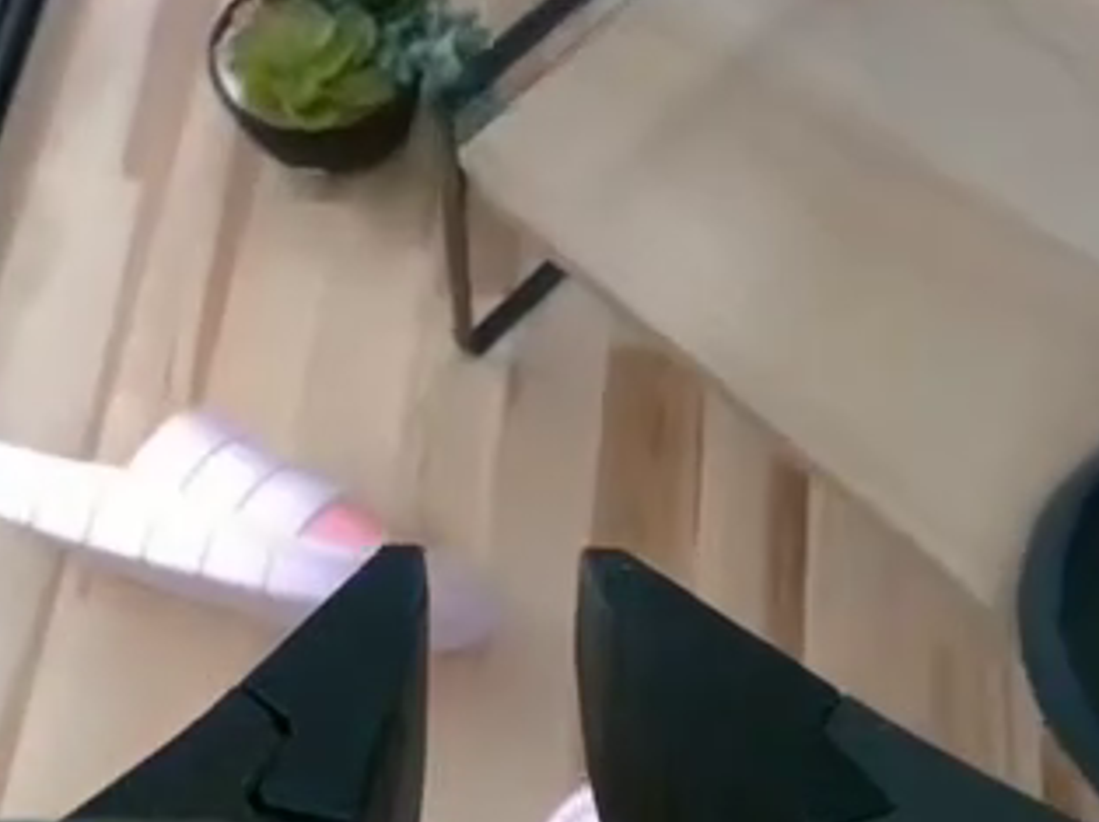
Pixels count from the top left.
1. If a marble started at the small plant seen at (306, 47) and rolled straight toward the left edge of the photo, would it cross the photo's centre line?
No
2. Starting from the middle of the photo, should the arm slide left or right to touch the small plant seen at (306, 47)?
Left
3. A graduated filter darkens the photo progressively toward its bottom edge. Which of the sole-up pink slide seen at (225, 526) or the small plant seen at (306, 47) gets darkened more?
The sole-up pink slide
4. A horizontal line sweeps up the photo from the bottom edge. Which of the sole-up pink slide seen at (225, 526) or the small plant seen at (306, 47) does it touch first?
The sole-up pink slide
